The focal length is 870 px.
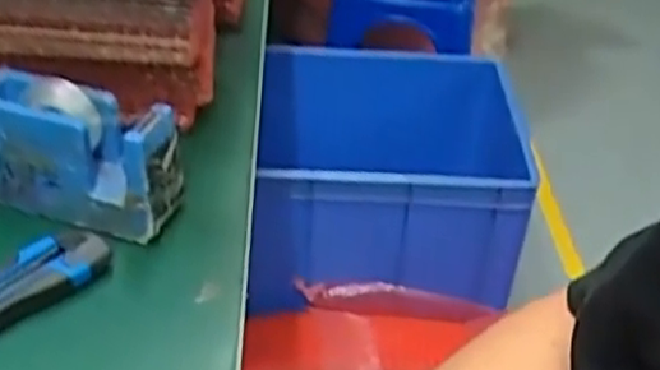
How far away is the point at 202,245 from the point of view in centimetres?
57.4

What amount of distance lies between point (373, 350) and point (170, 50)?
2.694ft

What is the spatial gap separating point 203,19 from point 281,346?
0.776 meters

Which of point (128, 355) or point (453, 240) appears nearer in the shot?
point (128, 355)

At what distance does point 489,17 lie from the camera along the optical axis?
228.4cm

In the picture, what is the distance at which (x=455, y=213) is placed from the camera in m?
1.298

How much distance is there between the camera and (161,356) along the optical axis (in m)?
0.487

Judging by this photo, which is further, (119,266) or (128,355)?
(119,266)

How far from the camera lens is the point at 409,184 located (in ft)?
4.096

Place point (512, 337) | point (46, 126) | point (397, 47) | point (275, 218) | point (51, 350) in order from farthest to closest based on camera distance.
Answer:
point (397, 47) > point (275, 218) > point (46, 126) > point (51, 350) > point (512, 337)

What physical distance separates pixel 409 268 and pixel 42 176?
2.826ft

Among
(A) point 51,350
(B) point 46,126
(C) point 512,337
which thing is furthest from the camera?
(B) point 46,126

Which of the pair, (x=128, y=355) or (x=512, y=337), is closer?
(x=512, y=337)

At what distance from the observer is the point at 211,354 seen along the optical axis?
48.3 cm

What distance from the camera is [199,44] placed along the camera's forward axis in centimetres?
64.5

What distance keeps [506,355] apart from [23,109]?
0.346 m

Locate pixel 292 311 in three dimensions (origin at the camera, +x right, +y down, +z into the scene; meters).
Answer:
(-0.058, 0.200, 1.372)

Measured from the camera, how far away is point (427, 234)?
52.00 inches

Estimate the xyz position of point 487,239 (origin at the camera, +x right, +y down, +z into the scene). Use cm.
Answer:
(24.0, 8.3, 132.7)

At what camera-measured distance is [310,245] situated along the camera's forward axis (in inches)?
52.34

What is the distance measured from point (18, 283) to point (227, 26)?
1.242 feet

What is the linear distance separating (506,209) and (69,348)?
0.909m

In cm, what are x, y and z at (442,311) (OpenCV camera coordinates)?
(17.7, 20.0, 136.7)
